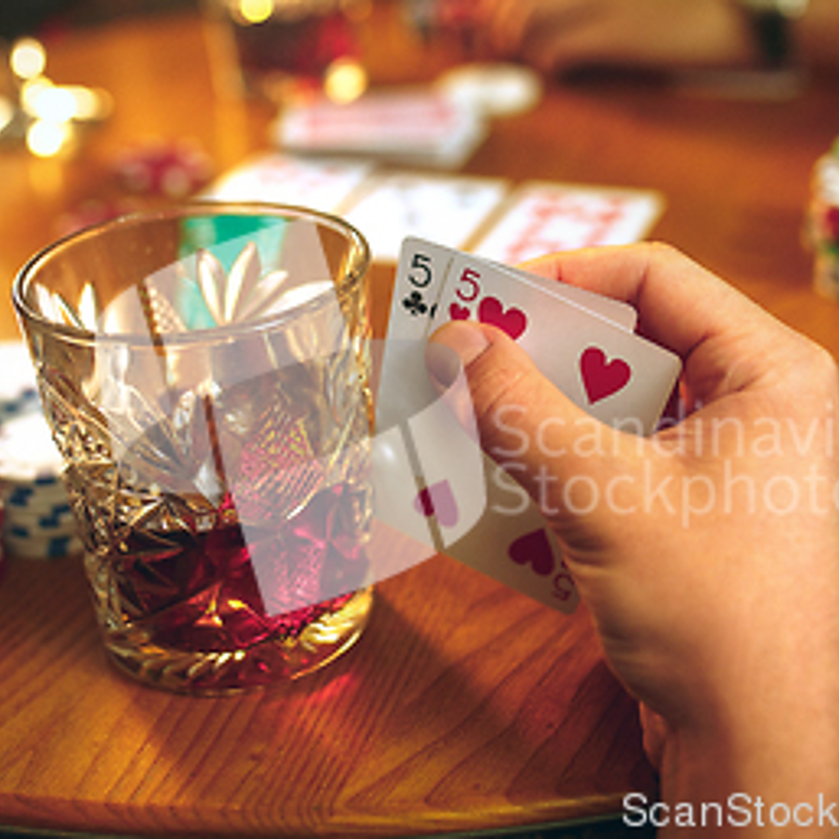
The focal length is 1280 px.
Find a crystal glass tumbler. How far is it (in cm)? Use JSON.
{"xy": [210, 432], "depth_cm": 28.3}
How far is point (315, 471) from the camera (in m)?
0.29
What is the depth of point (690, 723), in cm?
26.4
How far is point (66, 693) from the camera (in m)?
0.30
